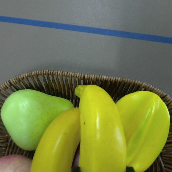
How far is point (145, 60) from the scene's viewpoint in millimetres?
272

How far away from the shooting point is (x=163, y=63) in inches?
10.59

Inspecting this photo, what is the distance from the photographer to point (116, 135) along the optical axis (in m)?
0.130

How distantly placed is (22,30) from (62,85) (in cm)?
13.8

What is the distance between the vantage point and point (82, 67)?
277mm

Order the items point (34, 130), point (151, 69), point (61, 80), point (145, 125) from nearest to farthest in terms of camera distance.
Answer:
point (145, 125), point (34, 130), point (61, 80), point (151, 69)

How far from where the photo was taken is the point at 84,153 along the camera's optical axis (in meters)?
0.129

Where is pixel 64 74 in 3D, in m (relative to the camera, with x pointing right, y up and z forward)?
(-0.029, 0.016, 0.223)

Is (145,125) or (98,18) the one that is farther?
(98,18)

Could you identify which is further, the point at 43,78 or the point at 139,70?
the point at 139,70

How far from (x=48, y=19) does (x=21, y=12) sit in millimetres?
51

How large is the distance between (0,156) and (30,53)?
0.168 metres

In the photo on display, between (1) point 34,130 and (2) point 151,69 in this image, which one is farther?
(2) point 151,69

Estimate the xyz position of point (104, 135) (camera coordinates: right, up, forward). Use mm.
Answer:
(15, -39, 130)

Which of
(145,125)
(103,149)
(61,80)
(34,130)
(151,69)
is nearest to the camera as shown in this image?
(103,149)

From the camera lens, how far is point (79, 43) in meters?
0.283

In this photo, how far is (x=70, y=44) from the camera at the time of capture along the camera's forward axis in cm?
28.4

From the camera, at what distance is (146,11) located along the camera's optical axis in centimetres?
28.2

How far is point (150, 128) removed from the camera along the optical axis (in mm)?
163

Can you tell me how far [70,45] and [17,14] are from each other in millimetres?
113

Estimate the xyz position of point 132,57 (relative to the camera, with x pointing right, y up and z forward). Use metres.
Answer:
(0.078, 0.047, 0.274)

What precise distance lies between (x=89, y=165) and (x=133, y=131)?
0.193 ft

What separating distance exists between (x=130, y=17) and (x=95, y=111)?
0.209m
